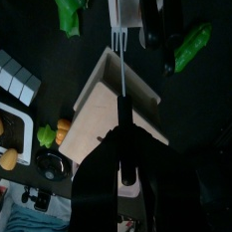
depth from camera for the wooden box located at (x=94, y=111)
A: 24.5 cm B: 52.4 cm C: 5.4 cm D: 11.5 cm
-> A: 24.5 cm
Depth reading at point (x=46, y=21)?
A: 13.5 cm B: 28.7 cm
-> B: 28.7 cm
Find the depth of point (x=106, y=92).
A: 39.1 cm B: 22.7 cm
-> B: 22.7 cm
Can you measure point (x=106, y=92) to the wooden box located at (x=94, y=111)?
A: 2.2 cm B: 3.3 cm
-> B: 3.3 cm
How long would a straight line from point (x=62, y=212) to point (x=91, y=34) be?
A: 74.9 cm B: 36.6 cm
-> A: 74.9 cm
